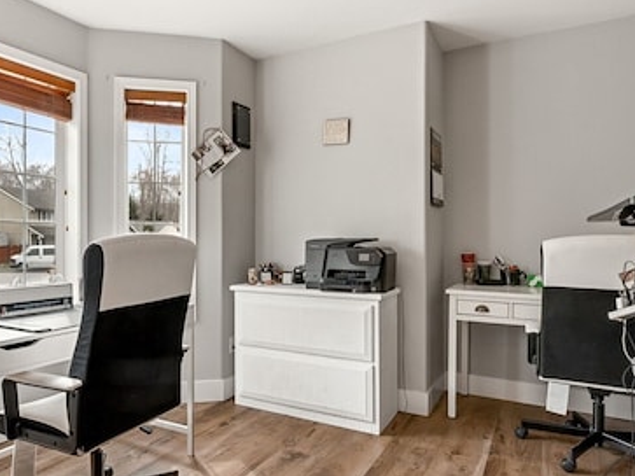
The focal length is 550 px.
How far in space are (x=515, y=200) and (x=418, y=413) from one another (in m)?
1.56

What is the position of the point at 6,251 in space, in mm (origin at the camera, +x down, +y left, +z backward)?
(74, 1773, -2913)

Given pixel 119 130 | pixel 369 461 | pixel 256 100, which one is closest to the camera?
pixel 369 461

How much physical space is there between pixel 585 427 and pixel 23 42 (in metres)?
3.81

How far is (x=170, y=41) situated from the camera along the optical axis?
359 centimetres

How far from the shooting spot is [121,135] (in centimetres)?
348

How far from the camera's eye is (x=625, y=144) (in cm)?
373

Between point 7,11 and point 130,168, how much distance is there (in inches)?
45.5

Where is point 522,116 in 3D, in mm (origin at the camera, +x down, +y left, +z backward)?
(-811, -1329, -3953)

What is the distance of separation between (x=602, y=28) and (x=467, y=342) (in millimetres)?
2165

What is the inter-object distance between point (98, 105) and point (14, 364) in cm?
204

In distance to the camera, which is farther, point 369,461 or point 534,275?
point 534,275

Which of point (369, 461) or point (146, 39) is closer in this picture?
point (369, 461)

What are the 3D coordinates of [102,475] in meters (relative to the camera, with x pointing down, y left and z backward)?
(0.94, 0.85, -2.07)

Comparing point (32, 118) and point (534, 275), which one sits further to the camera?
point (534, 275)

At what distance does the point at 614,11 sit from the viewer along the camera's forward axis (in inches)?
141

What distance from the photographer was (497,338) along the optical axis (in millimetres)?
3999

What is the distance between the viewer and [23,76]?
2.94 meters

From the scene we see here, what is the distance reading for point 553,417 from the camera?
11.9ft

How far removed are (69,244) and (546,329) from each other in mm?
2726

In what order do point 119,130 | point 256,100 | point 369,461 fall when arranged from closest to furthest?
point 369,461 → point 119,130 → point 256,100

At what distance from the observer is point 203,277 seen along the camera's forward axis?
367 centimetres

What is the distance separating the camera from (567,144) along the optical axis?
12.6 feet
